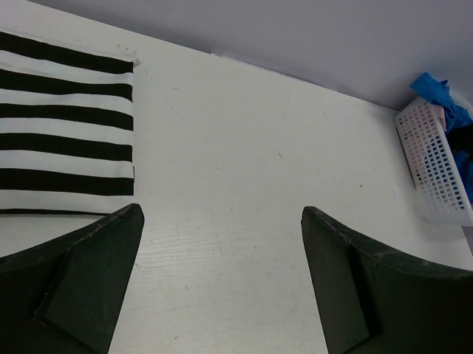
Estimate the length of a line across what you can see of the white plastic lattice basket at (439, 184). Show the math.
Real size ≈ 28.6 cm
Opposite edges: (414, 101), (450, 224)
Apparent size = √((450 − 414)² + (224 − 101)²) = 128 px
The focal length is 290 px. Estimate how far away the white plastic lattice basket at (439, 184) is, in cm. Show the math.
Distance = focal length × real size / apparent size = 290 × 28.6 / 128 = 64.8 cm
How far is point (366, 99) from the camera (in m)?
0.70
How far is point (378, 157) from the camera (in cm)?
64.2
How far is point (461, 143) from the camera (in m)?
0.62
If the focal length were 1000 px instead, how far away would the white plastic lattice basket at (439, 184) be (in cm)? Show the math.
Distance = focal length × real size / apparent size = 1000 × 28.6 / 128 = 223.4 cm
